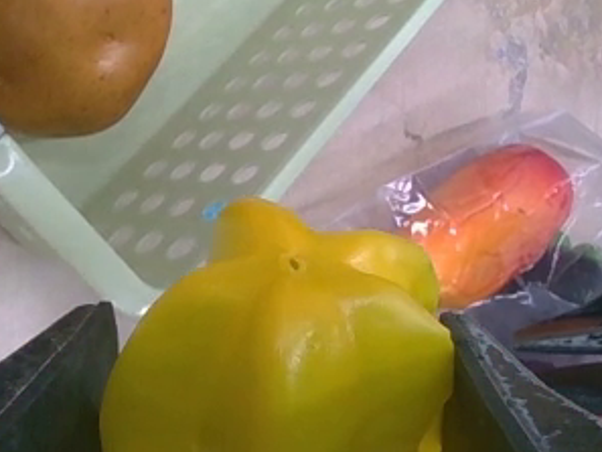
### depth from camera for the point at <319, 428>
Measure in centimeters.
11.6

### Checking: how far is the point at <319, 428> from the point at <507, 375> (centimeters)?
2.5

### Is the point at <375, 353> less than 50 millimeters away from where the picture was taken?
No.

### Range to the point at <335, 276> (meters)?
0.125

